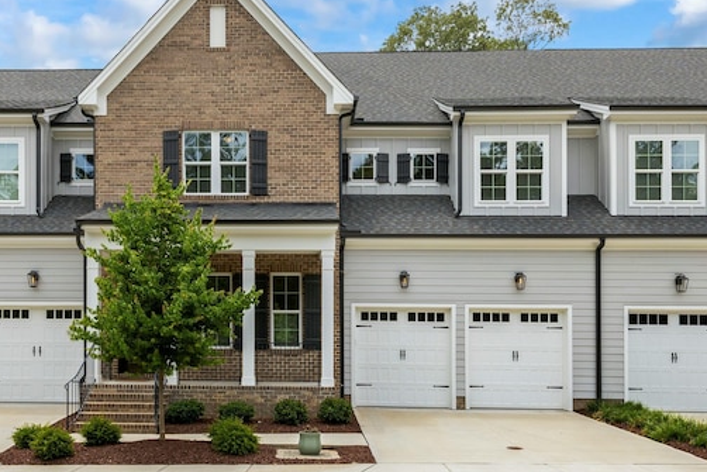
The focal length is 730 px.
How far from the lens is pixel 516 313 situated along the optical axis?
18351mm

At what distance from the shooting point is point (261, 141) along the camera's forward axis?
17319 mm

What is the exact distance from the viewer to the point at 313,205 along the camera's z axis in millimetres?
17253

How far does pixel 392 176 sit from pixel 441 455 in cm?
905

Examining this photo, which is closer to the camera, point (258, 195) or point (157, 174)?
point (157, 174)

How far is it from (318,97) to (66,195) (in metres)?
7.84

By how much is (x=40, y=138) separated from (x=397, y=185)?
9.63 m

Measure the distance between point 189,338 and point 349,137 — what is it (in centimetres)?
892

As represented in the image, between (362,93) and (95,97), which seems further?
(362,93)

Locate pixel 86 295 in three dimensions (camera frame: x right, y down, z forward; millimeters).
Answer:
(-6148, 1362, 16474)

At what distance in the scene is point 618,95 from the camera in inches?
842

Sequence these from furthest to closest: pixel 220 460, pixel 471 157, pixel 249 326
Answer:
pixel 471 157, pixel 249 326, pixel 220 460

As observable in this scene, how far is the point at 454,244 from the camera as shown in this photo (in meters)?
18.1

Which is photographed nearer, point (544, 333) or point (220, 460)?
point (220, 460)

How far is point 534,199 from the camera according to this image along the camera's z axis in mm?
18945

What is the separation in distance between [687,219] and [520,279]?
4678 mm

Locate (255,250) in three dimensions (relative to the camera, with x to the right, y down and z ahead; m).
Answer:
(-2.22, 0.32, 16.36)

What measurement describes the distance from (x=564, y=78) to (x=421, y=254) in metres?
8.36

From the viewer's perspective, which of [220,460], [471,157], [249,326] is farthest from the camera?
[471,157]

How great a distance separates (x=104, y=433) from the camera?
42.6ft

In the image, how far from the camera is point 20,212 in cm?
1871

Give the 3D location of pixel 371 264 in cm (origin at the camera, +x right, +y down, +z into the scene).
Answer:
(43, 70, 1815)

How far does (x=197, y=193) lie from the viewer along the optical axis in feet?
57.3
